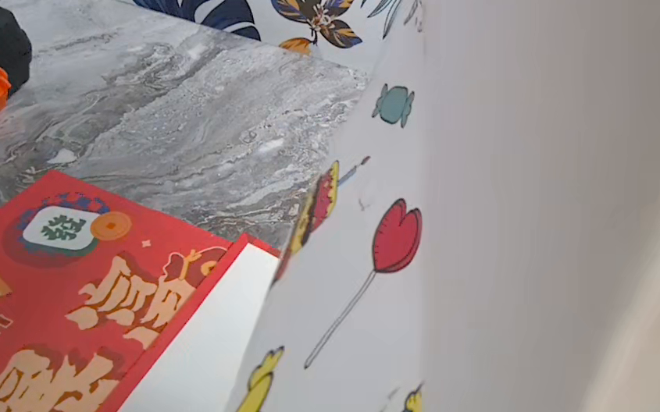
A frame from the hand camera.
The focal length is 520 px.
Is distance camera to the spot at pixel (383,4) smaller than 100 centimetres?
Yes.

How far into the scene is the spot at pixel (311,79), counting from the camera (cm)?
68.8 centimetres, roughly.

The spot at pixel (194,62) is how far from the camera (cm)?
Maybe 67.8 centimetres.

